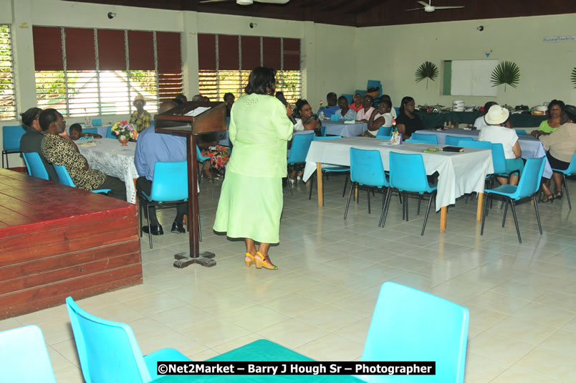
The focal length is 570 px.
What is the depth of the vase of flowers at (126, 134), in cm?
677.3
